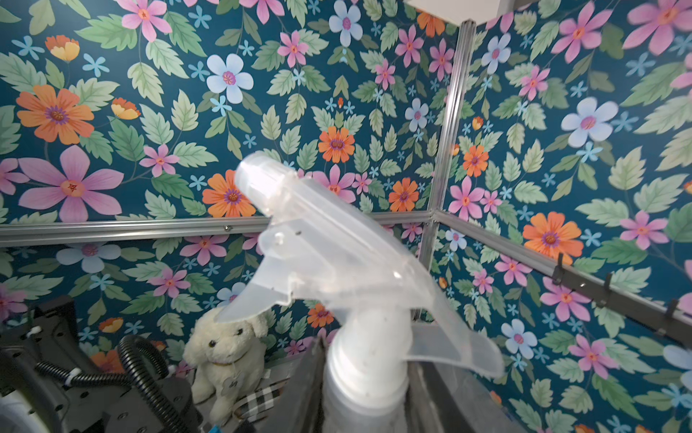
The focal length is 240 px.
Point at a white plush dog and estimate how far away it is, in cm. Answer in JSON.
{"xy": [224, 348], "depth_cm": 51.0}
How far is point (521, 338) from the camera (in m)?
0.611
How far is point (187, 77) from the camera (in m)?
0.469
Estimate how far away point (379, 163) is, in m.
0.721
